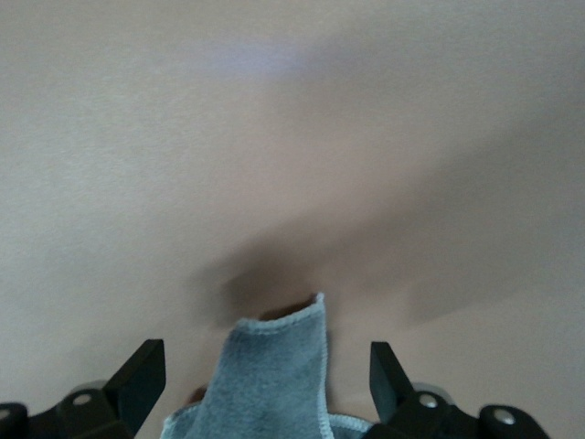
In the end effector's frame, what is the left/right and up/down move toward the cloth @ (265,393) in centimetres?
0.3 cm left and 1.8 cm down
